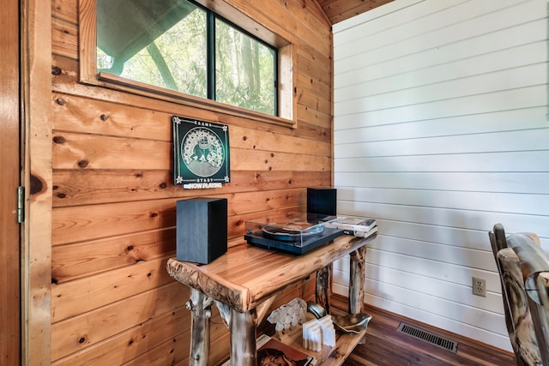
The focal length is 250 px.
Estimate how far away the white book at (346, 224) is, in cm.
158.0
